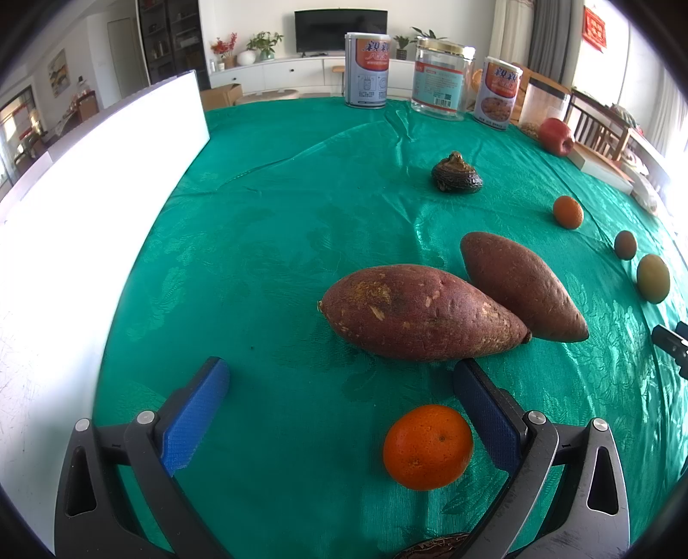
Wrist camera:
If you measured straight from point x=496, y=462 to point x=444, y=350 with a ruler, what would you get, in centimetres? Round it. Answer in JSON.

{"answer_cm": 5}

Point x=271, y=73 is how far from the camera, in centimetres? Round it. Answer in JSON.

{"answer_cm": 189}

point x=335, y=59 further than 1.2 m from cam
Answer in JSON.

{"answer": true}

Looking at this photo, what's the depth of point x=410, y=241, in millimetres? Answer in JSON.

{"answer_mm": 157}

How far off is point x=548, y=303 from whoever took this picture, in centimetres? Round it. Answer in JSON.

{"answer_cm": 9}

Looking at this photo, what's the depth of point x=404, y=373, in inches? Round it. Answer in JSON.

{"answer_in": 4}

